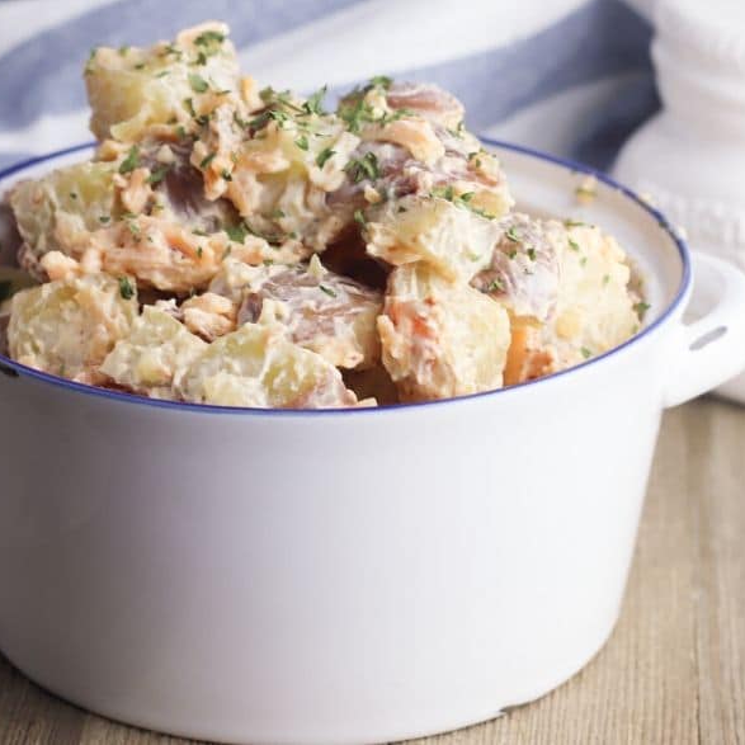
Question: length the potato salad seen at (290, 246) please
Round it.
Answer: Roughly 10 cm.

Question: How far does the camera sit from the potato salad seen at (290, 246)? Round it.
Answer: Depth: 40 cm.

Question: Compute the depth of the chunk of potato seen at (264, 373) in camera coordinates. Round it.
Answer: It's about 38 cm away.

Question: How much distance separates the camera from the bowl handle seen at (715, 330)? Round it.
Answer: Its depth is about 43 cm.

